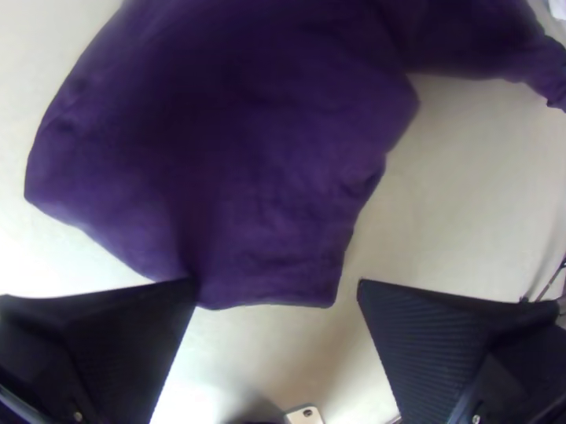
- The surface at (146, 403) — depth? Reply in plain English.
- Estimated at 62 mm.
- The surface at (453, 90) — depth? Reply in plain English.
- Estimated at 171 mm.
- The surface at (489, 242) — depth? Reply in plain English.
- Estimated at 201 mm.
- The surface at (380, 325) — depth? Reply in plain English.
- Estimated at 91 mm.
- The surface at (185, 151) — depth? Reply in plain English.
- Estimated at 103 mm.
